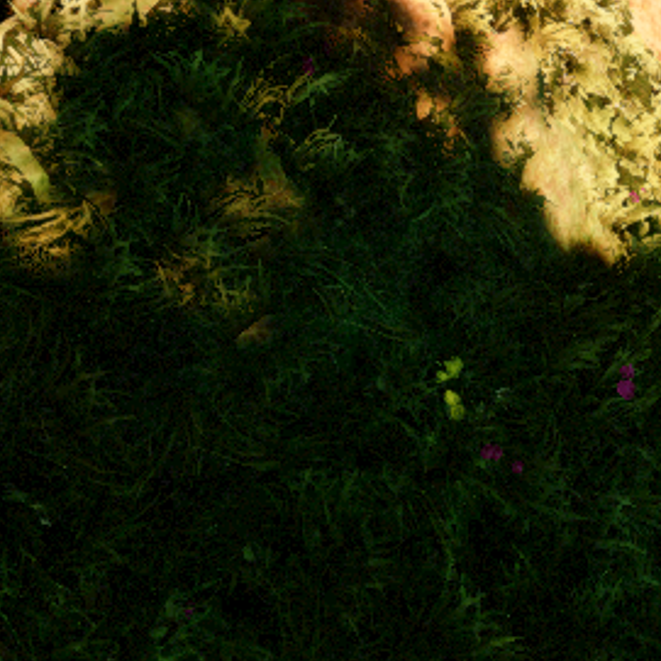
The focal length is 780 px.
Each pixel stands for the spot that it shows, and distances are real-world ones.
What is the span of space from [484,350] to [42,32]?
1.81 meters

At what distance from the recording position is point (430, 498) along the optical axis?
7.88 ft

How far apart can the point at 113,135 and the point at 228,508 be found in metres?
1.18

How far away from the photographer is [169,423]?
2271 millimetres

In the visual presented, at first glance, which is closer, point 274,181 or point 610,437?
point 274,181

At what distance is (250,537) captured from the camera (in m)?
2.29

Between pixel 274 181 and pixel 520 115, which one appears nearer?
pixel 274 181

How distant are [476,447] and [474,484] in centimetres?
11

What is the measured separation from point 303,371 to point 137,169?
2.60ft

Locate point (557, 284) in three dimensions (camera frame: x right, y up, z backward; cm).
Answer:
(89, 20, -309)

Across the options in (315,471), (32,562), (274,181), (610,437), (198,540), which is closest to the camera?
(32,562)

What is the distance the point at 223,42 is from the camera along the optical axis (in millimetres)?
2432

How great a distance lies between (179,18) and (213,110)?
35cm

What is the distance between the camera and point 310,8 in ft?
8.98

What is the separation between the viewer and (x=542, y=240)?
3.10 m

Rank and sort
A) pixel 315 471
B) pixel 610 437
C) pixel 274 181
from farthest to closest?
pixel 610 437 → pixel 274 181 → pixel 315 471

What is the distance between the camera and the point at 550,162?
3229 mm

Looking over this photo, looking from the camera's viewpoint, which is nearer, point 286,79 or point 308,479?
point 308,479

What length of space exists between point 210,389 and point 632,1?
5.98 metres

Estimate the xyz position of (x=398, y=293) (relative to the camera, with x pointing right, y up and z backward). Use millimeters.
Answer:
(230, 137, -2657)

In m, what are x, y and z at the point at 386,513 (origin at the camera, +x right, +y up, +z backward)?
(0.16, -0.53, -2.42)

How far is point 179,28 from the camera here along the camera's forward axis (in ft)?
8.04

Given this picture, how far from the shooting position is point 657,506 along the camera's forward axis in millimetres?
2900
